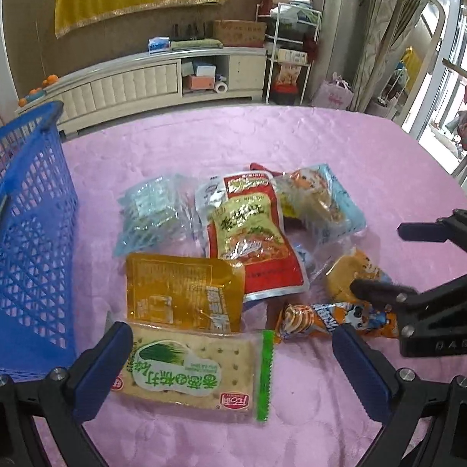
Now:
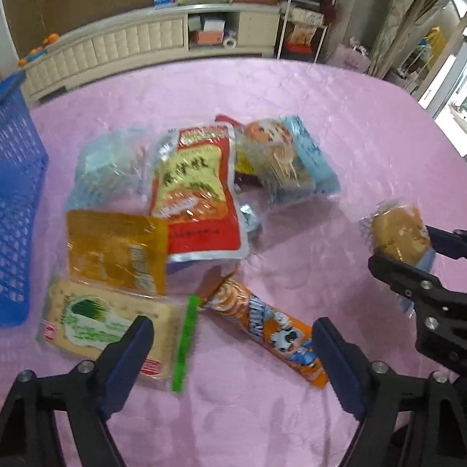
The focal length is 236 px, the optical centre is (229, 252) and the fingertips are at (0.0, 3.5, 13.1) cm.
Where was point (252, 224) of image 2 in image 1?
[308, 262]
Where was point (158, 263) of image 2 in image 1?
[235, 302]
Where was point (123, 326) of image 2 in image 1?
[204, 365]
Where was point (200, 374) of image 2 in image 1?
[281, 400]
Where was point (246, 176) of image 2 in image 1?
[289, 220]
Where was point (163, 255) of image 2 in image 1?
[241, 295]
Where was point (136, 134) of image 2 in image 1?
[178, 180]
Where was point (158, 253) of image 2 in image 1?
[236, 294]
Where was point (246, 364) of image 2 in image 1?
[322, 382]
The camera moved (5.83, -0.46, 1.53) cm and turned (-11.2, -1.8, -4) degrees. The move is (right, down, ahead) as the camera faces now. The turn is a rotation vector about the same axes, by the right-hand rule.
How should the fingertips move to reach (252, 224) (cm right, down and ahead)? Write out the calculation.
Same point in image 1: (308, 262)
Lens distortion: small
Corrected for the turn = (308, 262) rotated by (11.2, 1.8, 4) degrees = (318, 221)
Shift in x = 318 - 252 = 66 px
Pixels from centre = 318 - 229 = 89 px
Depth = (focal length · move right - pixels from centre · move ahead) / shift = (236 · 5.83 - 89 · 1.53) / 66 = (1375.88 - 136.17) / 66 = 1239.71 / 66 = 18.8 cm
Right of the camera = (x - centre x) · depth / focal length = (252 - 229) · 18.8 / 236 = 1.8 cm
Down from the camera = (y - centre y) · depth / focal length = (224 - 252) · 18.8 / 236 = -2.2 cm
Offset = (right, down, depth) - fingertips = (1.8, -2.2, 18.8) - (0.0, 3.5, 13.1) = (1.8, -5.7, 5.7) cm
Between the fingers? no
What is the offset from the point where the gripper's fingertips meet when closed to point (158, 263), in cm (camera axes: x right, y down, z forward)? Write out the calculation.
Same point in image 1: (235, 302)
Lens distortion: small
Corrected for the turn = (235, 302) rotated by (11.2, 1.8, 4) degrees = (240, 256)
Shift in x = 240 - 158 = 82 px
Pixels from centre = 240 - 229 = 11 px
Depth = (focal length · move right - pixels from centre · move ahead) / shift = (236 · 5.83 - 11 · 1.53) / 82 = (1375.88 - 16.83) / 82 = 1359.05 / 82 = 16.6 cm
Right of the camera ≈ -5.2 cm
Down from the camera ≈ 0.8 cm
Offset = (right, down, depth) - fingertips = (-5.2, 0.8, 16.6) - (0.0, 3.5, 13.1) = (-5.2, -2.7, 3.5) cm
Between the fingers? no
